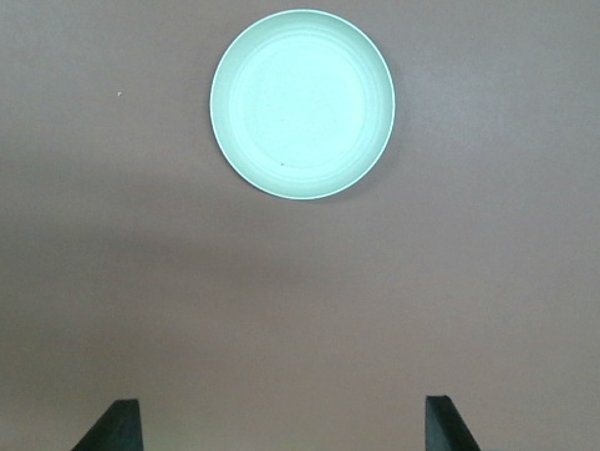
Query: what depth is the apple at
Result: Not in the image.
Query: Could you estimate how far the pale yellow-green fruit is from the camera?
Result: Pale yellow-green fruit not visible.
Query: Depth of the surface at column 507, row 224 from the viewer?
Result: 24.4 inches.
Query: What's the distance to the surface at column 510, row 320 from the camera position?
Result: 25.3 inches.
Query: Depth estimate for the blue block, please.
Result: No blue block in view.
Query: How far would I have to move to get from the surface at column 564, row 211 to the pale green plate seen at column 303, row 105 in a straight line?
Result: 14.4 inches.
